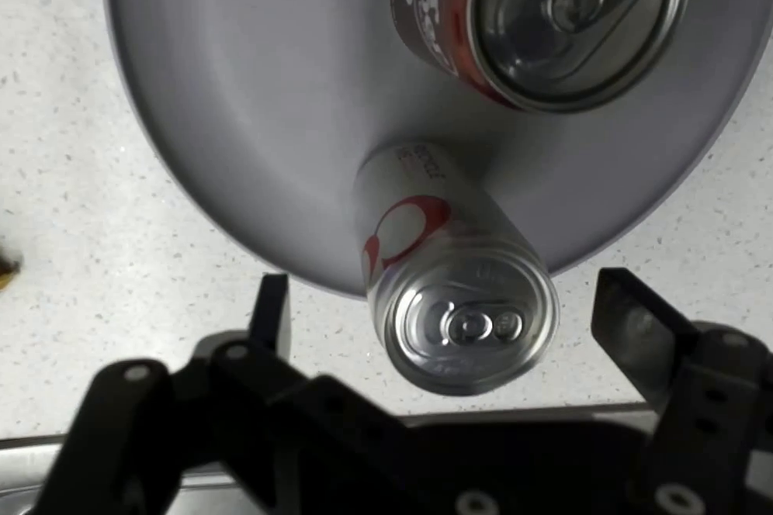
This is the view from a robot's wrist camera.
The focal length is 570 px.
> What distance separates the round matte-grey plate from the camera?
239 millimetres
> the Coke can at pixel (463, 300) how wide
50 millimetres
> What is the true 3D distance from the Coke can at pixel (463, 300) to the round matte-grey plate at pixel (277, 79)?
127 millimetres
